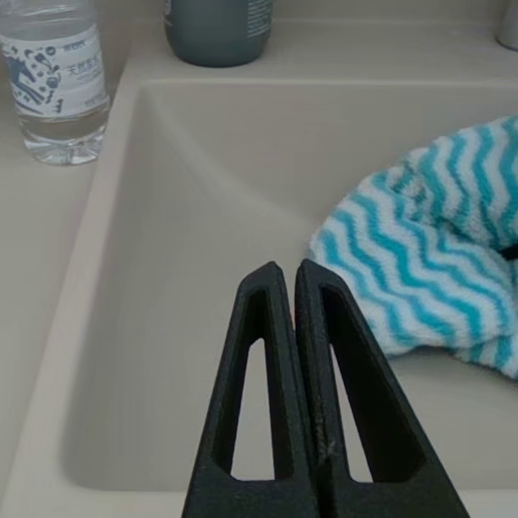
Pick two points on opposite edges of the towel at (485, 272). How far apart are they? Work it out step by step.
Real size ≈ 14.2 cm
Edge pixels: (456, 131), (507, 376)
Size in the image = √((507 − 456)² + (376 − 131)²) = 250 px
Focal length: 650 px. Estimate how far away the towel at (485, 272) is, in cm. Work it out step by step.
Depth = focal length × real size ÷ size in the image = 650 × 14.2 ÷ 250 = 36.9 cm
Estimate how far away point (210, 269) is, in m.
0.414
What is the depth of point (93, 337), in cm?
25.2
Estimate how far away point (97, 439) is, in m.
0.244
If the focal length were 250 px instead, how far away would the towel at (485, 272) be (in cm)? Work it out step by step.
Depth = focal length × real size ÷ size in the image = 250 × 14.2 ÷ 250 = 14.2 cm
